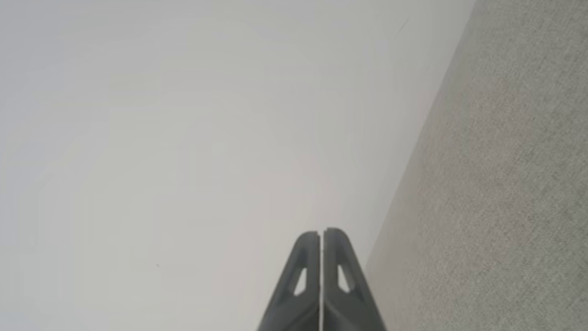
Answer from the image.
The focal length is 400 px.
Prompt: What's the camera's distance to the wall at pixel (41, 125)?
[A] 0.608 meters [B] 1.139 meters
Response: A

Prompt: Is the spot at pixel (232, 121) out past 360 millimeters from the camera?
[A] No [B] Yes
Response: B

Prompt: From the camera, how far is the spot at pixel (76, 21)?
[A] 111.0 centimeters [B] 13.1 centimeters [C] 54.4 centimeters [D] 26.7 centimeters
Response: C

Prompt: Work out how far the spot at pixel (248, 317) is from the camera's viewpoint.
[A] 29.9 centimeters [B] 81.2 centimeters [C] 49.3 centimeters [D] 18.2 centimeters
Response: B

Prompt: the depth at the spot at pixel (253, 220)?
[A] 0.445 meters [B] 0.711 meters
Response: B

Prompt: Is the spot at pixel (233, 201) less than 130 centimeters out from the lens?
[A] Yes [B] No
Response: A

